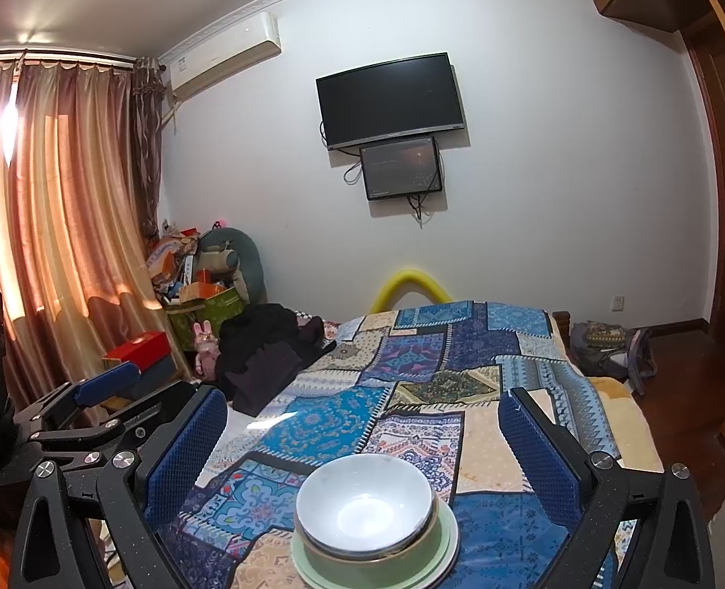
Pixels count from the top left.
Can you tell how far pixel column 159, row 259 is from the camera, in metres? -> 1.73
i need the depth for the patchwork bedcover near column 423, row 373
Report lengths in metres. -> 0.76
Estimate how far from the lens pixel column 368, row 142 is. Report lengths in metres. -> 1.53
